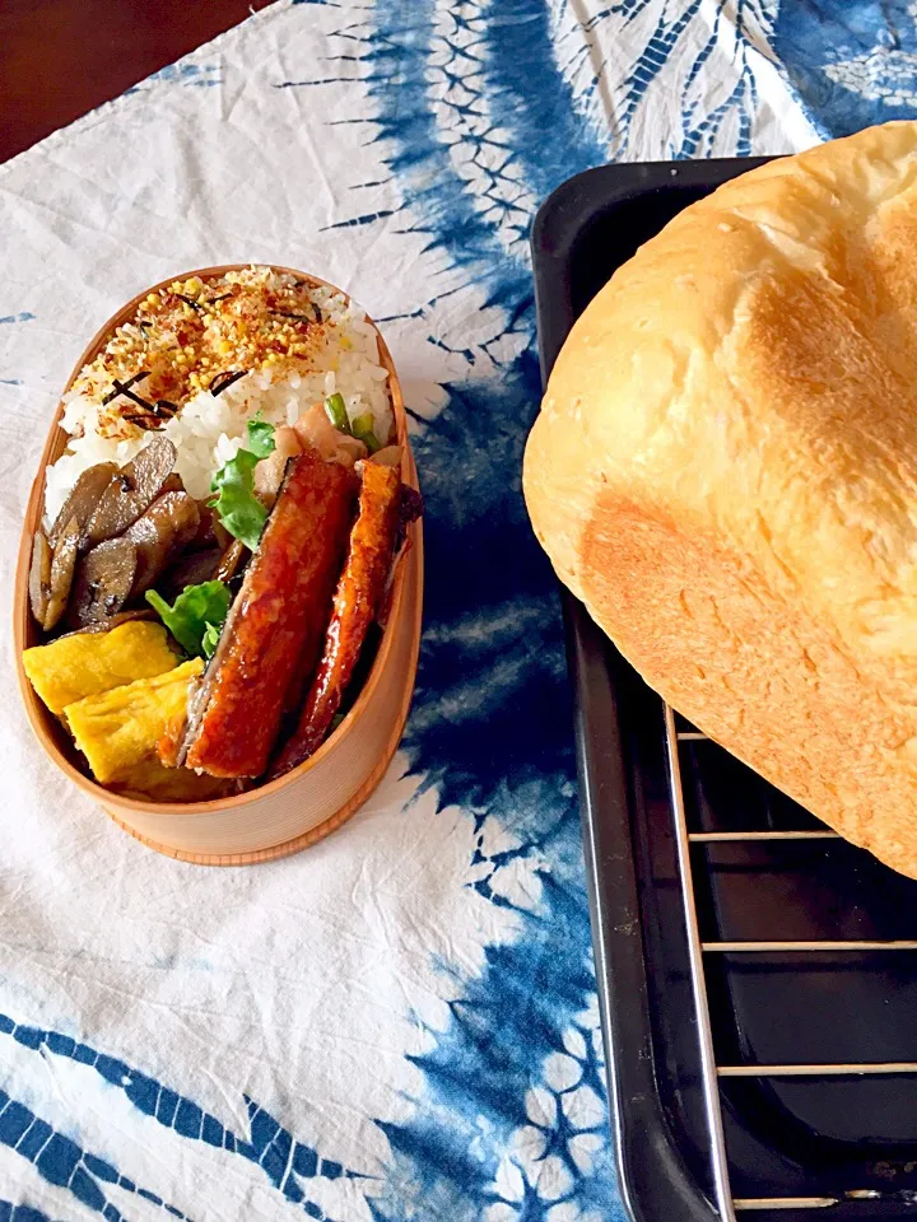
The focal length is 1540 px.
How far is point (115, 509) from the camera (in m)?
0.446
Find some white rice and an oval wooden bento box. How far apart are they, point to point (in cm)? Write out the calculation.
White rice: pixel (238, 405), depth ~ 46.5 cm
Oval wooden bento box: pixel (315, 778), depth ~ 42.9 cm
Difference across the image ~ 11.2 cm
Depth difference = 46.5 - 42.9 = 3.6 cm
Distance = sqrt(difference across the image**2 + depth difference**2) = sqrt(11.2**2 + 3.6**2) = 11.8 cm
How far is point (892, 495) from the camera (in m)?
0.341
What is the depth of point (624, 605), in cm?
39.9
